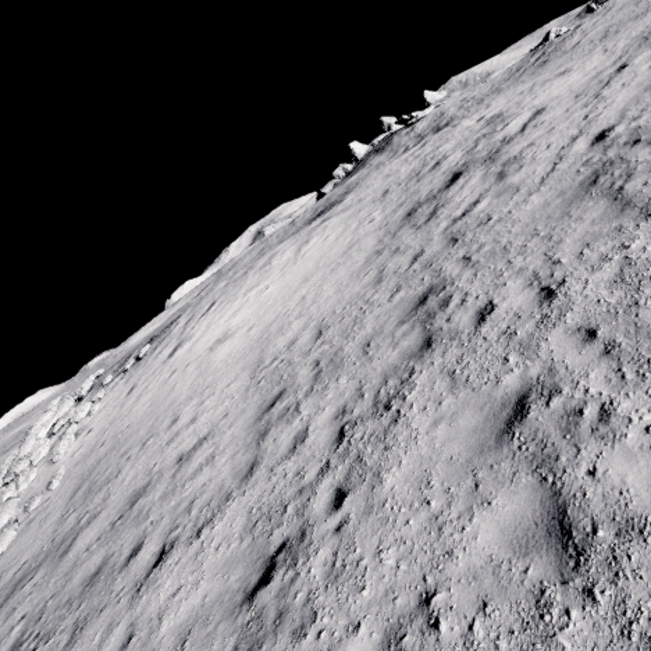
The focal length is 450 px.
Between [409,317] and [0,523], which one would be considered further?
[0,523]

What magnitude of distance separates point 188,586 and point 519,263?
26.1 feet

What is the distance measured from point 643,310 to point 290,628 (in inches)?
230

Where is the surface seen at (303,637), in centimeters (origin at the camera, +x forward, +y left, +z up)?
(525, 25, -355)

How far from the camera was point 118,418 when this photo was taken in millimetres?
15898

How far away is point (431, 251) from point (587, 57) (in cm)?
1558

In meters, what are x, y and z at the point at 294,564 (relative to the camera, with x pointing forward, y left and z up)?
(6.21, 0.43, -3.23)

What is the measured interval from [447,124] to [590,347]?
100 feet

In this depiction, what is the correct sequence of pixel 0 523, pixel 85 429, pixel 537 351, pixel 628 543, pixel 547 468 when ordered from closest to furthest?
pixel 628 543, pixel 547 468, pixel 537 351, pixel 0 523, pixel 85 429

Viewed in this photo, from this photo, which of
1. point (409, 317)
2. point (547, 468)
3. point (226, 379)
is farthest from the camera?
point (226, 379)

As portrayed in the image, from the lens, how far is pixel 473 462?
18.2 ft

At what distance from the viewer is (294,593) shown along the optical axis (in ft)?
19.1

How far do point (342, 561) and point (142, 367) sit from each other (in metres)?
14.9

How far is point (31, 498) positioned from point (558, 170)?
19013mm

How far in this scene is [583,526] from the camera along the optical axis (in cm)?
423

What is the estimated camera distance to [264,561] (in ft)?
21.7

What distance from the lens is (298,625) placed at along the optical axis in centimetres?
543

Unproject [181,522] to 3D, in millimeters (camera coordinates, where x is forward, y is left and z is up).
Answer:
(8794, 2804, -3798)

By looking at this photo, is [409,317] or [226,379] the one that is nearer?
[409,317]

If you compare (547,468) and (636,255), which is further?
(636,255)

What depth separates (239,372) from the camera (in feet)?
41.8

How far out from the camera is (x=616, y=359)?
5.37 metres

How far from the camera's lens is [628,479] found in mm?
4283
